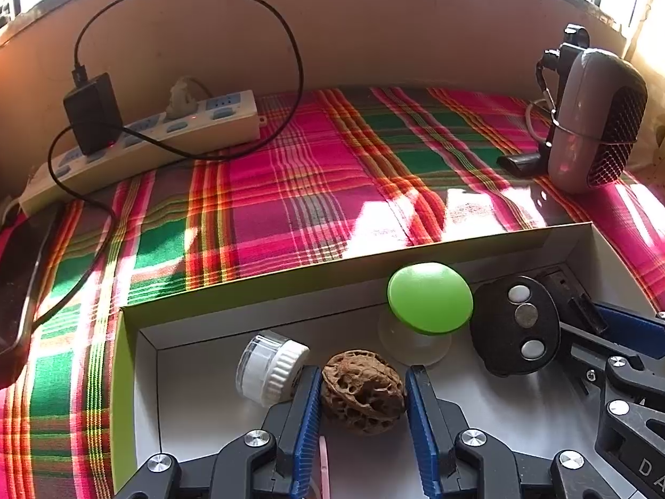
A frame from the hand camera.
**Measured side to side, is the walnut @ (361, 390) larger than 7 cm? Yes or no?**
no

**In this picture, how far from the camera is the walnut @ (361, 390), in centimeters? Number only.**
10.3

